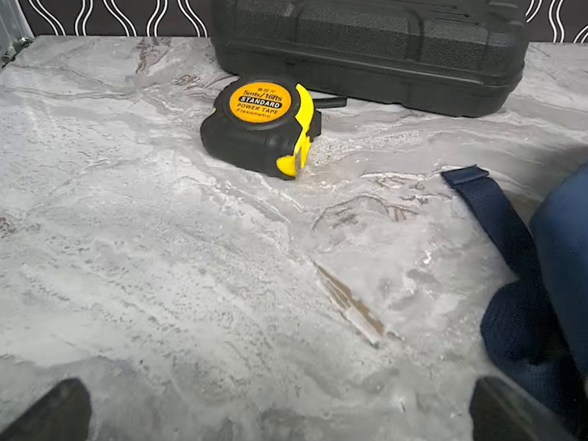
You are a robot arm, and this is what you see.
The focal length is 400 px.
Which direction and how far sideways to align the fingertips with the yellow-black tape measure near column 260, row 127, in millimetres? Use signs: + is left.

+16

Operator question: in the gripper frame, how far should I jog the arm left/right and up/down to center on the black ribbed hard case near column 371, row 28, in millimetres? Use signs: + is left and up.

-63, +49

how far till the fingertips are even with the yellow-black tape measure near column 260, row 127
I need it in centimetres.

17.9

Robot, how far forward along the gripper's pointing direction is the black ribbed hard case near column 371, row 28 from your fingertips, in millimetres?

250

